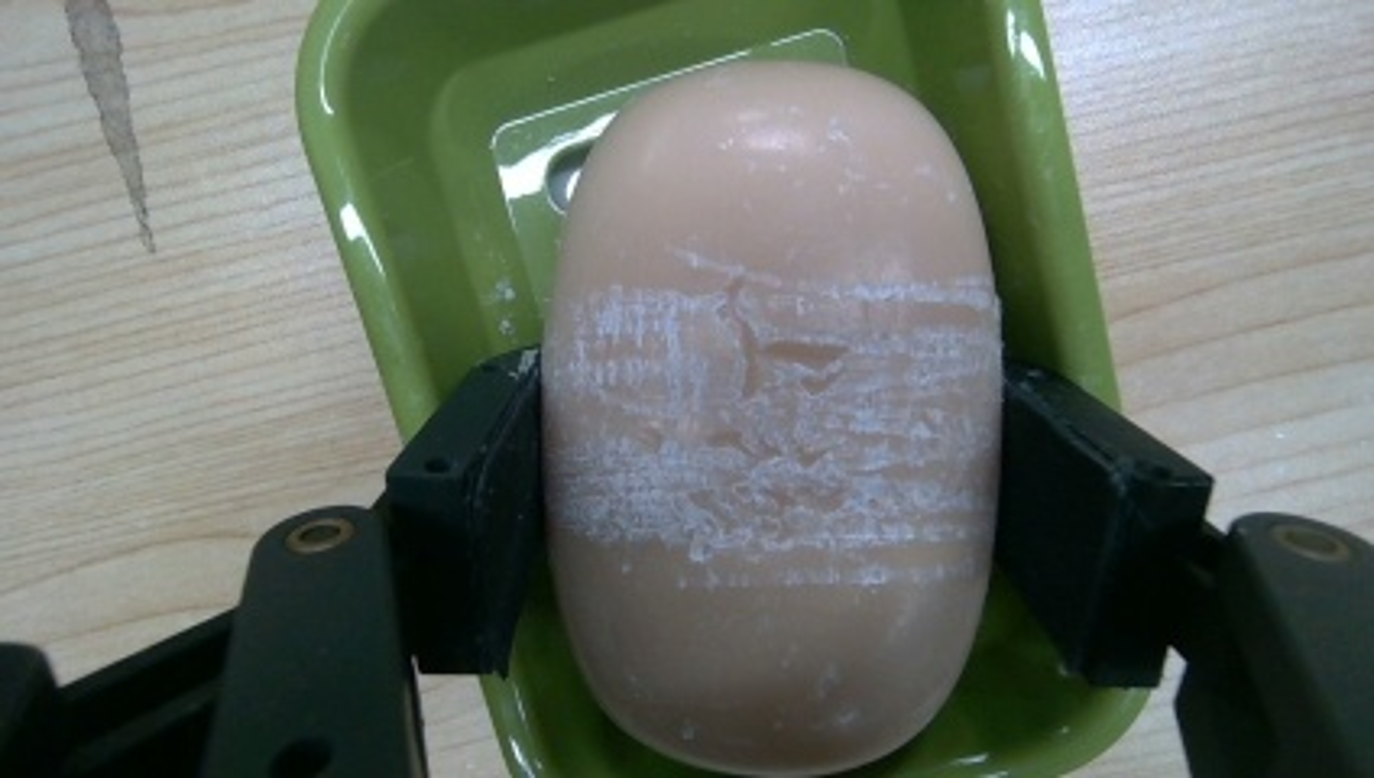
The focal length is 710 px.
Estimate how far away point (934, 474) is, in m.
0.07
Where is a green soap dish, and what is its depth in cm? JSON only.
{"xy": [461, 92], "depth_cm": 11.4}
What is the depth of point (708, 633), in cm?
7.3
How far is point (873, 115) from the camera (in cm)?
7.1
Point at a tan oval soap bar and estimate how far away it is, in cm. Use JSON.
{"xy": [776, 341], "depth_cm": 6.6}
